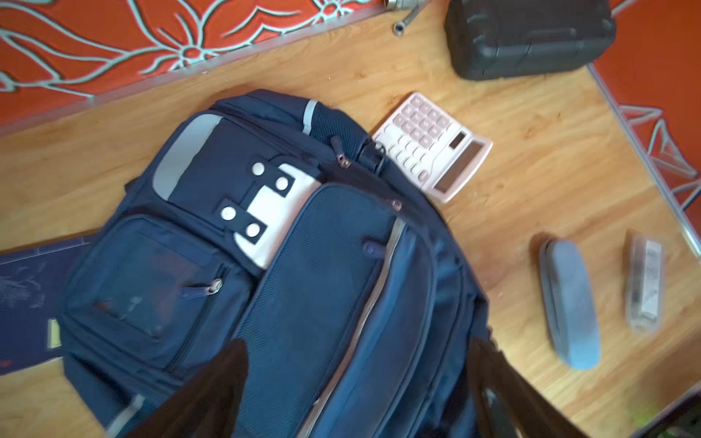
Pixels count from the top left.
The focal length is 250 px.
Measured from the camera, the student bag at <303, 265> is 0.278 m away.
Looking through the camera, the grey-blue pouch at <568, 303> is about 0.334 m away.
In camera coordinates, the spot at <295, 70> has a depth of 0.392 m.
The picture puts the desk at <512, 212> at a depth of 0.386 m.
Relative to the camera, the pink calculator at <431, 148> sits at a depth of 0.364 m.
Between the spot at <158, 208> and the black case at <526, 35>, the one closer to the camera is the spot at <158, 208>.
As for the spot at <380, 189> and the spot at <563, 18>, the farther away is the spot at <563, 18>.
The straight-line distance between the black case at <526, 35> and the grey-blue pouch at <568, 303> is 0.363 m.
